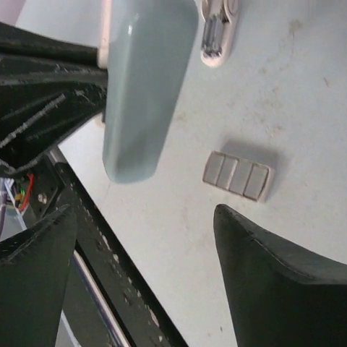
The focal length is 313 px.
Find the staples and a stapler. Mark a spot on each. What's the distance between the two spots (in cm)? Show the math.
Staples: at (239, 175), depth: about 25.4 cm
Stapler: at (148, 86), depth: about 12.3 cm
Gap across the image: about 8.3 cm
Depth gap = 25.4 - 12.3 = 13.1 cm
Straight-line distance = sqrt(gap across the image^2 + depth gap^2) = sqrt(8.3^2 + 13.1^2) = 15.5 cm
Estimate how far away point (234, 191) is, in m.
0.256
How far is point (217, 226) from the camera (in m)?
0.139
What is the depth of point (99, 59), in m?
0.148
